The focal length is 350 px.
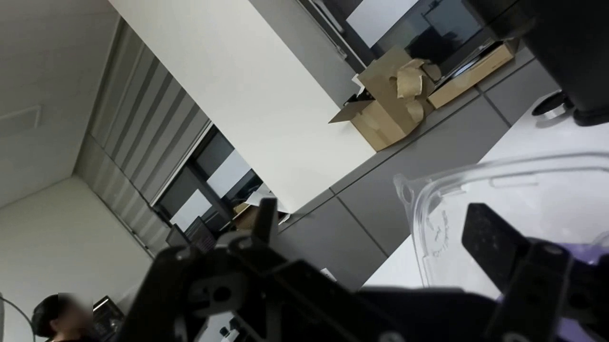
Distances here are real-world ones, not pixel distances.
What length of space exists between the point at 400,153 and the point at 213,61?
1188mm

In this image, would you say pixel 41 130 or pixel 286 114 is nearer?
pixel 286 114

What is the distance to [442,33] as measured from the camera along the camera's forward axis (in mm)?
1857

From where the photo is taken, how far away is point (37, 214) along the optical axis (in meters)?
4.477

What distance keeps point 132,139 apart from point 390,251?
3098 millimetres

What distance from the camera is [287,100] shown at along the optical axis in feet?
6.210

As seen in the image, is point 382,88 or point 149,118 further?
point 149,118

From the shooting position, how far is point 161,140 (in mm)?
3526

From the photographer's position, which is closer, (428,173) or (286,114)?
(428,173)

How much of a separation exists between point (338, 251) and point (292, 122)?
2.769ft

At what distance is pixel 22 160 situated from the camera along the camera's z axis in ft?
12.373

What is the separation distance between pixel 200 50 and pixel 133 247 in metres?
3.751

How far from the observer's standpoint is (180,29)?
2050 mm

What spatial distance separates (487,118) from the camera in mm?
1432

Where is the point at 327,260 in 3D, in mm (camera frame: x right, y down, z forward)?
(135, 562, 2235)

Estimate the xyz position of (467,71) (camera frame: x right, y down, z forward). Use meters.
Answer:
(0.638, -0.405, 1.386)

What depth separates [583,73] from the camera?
55.5 centimetres

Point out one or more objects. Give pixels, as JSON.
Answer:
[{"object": "lid", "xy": [443, 228]}]
